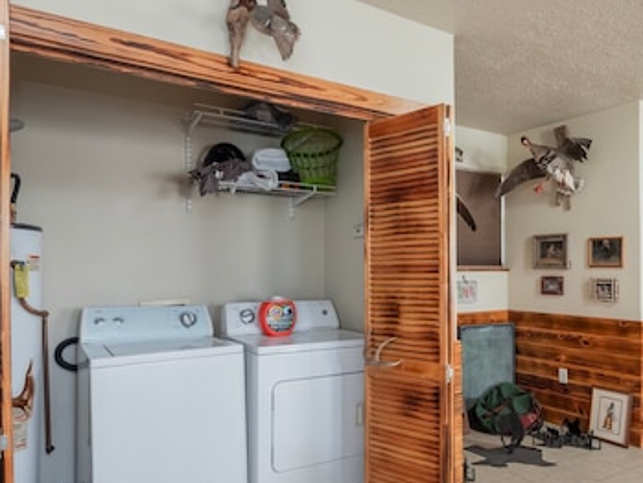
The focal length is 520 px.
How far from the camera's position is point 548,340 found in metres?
4.18

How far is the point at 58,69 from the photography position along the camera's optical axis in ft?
9.00

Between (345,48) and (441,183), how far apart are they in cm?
77

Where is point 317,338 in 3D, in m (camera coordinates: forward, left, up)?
(2.87, 0.01, -0.53)

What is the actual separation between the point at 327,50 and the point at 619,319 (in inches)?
115

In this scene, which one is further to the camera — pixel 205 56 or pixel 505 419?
pixel 505 419

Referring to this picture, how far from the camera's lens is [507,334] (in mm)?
4378

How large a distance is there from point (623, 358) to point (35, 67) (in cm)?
409

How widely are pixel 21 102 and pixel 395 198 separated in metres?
2.04

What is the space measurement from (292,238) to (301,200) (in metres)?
0.28

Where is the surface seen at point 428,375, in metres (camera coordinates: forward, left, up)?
(2.21, -0.47, -0.58)

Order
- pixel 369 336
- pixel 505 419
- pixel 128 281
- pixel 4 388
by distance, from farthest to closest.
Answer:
pixel 505 419
pixel 128 281
pixel 369 336
pixel 4 388

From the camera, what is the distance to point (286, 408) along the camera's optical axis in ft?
8.58

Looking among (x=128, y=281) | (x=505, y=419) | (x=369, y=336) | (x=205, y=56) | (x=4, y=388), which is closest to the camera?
(x=4, y=388)

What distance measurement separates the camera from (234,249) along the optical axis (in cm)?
339

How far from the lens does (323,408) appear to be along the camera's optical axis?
2705 mm

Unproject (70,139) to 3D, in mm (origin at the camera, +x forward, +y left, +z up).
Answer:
(2998, 1341, 548)

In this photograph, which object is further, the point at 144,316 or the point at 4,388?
the point at 144,316

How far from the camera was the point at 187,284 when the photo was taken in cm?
324

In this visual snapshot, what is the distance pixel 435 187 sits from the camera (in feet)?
7.30

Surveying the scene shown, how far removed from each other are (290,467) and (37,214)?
73.1 inches

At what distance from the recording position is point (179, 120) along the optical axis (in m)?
3.24

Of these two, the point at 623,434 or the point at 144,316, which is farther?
the point at 623,434
